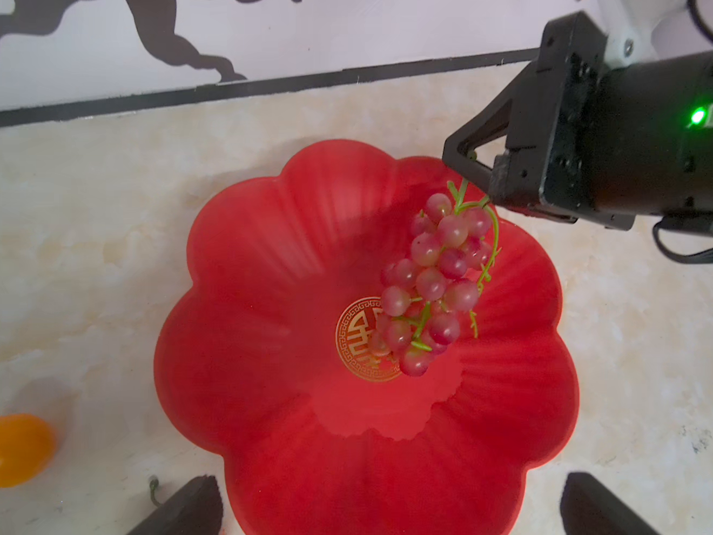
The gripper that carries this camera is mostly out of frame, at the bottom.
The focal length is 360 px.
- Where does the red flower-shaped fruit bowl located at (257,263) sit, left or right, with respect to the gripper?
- The red flower-shaped fruit bowl located at (257,263)? left.
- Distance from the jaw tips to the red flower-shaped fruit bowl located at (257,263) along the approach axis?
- That'd be 16.3 centimetres.
